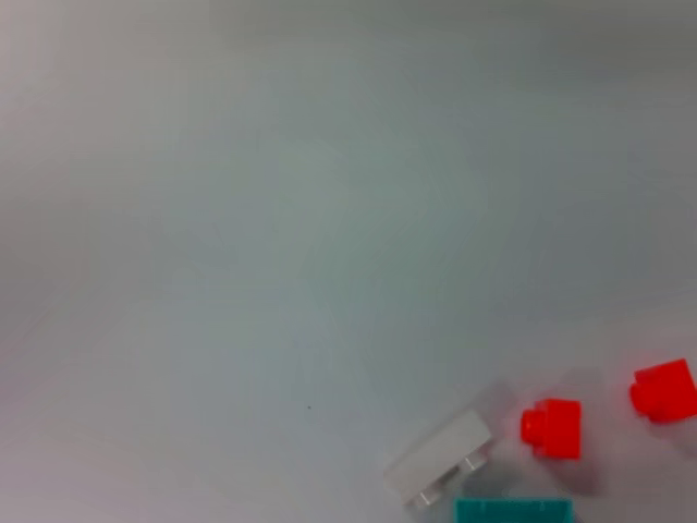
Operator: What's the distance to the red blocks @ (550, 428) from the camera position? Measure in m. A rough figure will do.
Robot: Approximately 0.18 m.
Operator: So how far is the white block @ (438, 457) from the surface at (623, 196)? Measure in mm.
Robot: Just about 102 mm.
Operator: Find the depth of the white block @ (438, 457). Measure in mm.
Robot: About 193 mm from the camera.
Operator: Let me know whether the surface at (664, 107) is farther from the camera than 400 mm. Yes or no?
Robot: No
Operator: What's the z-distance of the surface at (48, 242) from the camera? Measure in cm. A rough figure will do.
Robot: That's 22 cm.
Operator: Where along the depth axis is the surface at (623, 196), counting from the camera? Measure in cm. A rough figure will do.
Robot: 21 cm or so.
